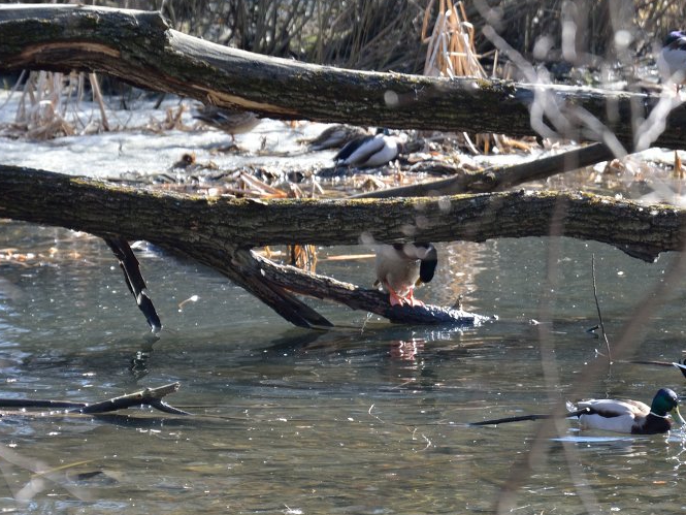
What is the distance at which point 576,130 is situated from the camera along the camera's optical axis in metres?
14.1

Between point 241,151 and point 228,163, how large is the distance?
1.00 meters

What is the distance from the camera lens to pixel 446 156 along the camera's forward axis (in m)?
26.9

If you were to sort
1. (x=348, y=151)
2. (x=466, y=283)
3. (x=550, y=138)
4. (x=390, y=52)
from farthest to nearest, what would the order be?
(x=390, y=52)
(x=348, y=151)
(x=466, y=283)
(x=550, y=138)

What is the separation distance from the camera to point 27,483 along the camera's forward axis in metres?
10.5

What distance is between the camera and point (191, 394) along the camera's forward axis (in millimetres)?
13456

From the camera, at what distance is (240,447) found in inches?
455

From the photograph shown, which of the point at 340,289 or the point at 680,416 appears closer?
the point at 680,416

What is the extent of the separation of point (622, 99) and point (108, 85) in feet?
59.6

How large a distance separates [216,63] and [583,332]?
3967 millimetres

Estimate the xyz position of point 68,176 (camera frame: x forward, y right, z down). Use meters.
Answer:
(14.01, -1.34, -0.39)

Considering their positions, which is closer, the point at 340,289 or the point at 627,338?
the point at 627,338

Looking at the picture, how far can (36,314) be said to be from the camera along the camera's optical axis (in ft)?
55.7

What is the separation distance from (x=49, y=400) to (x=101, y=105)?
14.8 m

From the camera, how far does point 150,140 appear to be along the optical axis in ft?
88.9

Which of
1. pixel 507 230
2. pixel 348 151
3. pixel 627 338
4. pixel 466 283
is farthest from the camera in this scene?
pixel 348 151

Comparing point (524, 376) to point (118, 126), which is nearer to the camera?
point (524, 376)

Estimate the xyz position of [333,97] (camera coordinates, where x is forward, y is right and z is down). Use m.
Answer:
(13.01, -0.04, -0.73)

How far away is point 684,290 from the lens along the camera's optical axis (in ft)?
59.7

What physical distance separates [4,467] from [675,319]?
7.40 m

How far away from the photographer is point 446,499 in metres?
10.1

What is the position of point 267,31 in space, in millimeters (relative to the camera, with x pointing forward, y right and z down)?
(31417, -826, -2479)

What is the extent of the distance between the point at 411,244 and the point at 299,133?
13.5m
